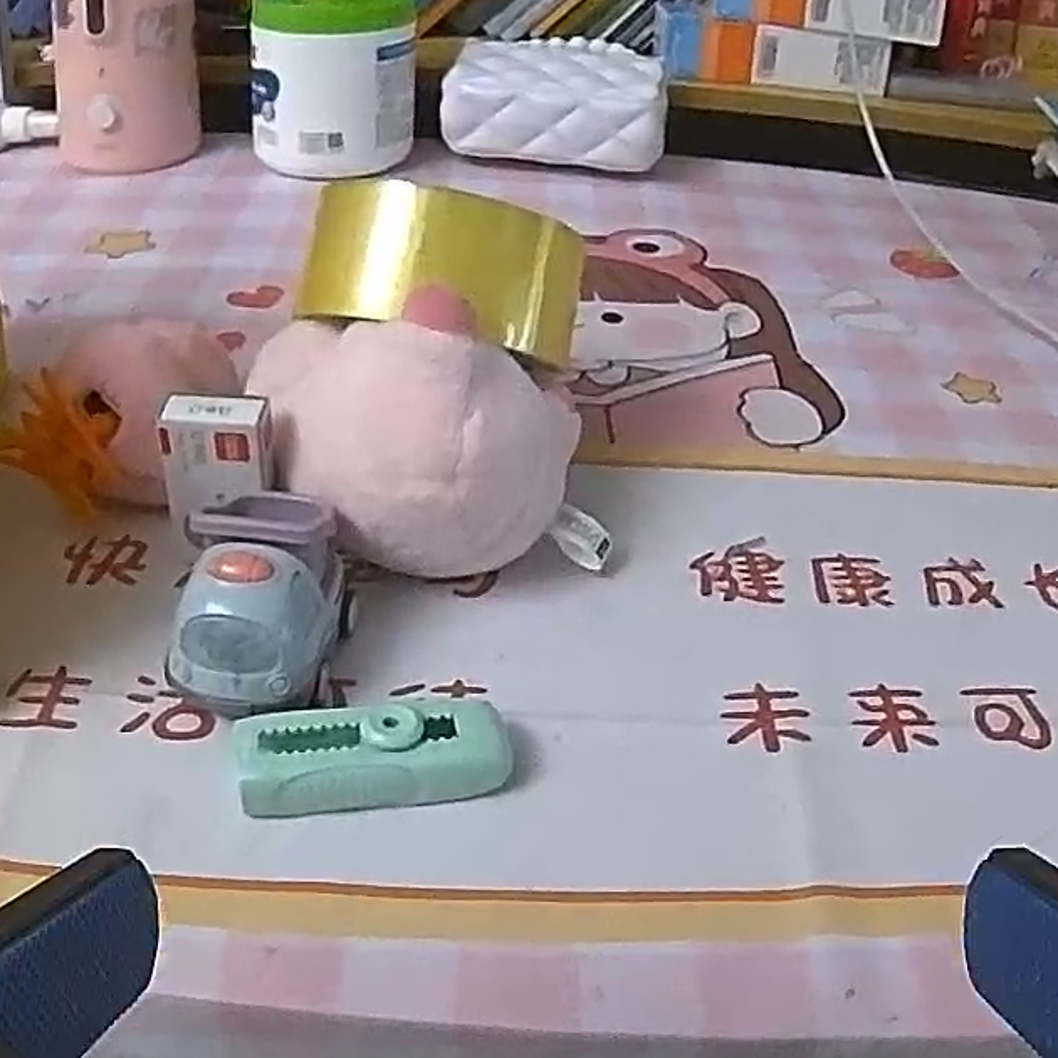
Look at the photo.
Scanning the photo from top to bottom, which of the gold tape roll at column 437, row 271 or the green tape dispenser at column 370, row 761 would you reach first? The gold tape roll.
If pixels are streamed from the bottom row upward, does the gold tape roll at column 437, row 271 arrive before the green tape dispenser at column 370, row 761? No.
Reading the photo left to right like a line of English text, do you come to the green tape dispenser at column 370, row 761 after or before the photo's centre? Before.
